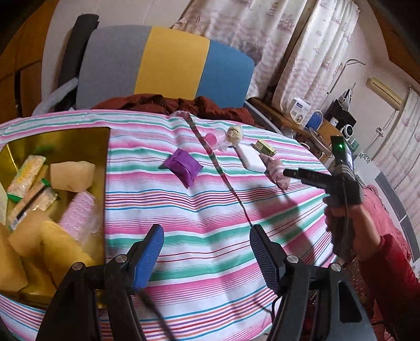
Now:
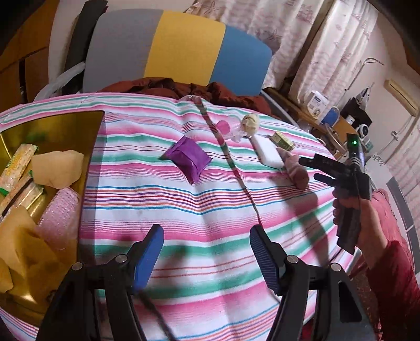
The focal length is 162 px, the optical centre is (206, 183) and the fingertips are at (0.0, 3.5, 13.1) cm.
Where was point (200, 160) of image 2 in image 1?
[193, 167]
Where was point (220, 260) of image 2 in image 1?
[215, 247]
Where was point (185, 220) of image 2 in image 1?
[185, 216]
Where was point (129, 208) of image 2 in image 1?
[138, 208]
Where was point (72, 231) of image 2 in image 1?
[91, 226]
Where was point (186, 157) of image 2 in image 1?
[182, 165]
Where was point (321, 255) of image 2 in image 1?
[308, 243]
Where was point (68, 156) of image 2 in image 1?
[83, 166]
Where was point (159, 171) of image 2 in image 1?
[159, 178]
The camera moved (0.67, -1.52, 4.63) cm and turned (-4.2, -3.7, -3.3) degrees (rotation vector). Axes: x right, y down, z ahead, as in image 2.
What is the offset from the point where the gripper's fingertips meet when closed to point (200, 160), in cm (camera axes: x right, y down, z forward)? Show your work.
In image 1: (193, 167)
Lens distortion: small
Corrected for the turn = (193, 167) rotated by (4.2, 3.7, 3.3) degrees = (205, 155)
Shift in x = 205 - 200 = 5 px, too small to triangulate
Depth by eye: about 24.0 cm
Right of the camera = (x - centre x) * depth / focal length = (200 - 206) * 24.0 / 162 = -0.9 cm
Down from the camera = (y - centre y) * depth / focal length = (160 - 183) * 24.0 / 162 = -3.4 cm
Offset = (right, down, depth) - fingertips = (-0.9, -3.4, 24.0) - (0.0, 3.5, 13.1) = (-0.9, -6.9, 10.9) cm
If I closed now, would that point be between the fingertips? no
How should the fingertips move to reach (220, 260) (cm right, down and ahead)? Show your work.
In image 1: (215, 247)
Lens distortion: too large to triangulate
Depth by eye: about 17.3 cm
Right of the camera: about 1.7 cm
Down from the camera: about 9.0 cm
Offset = (right, down, depth) - fingertips = (1.7, 9.0, 17.3) - (0.0, 3.5, 13.1) = (1.7, 5.5, 4.2) cm
If I closed now, would that point be between the fingertips? no
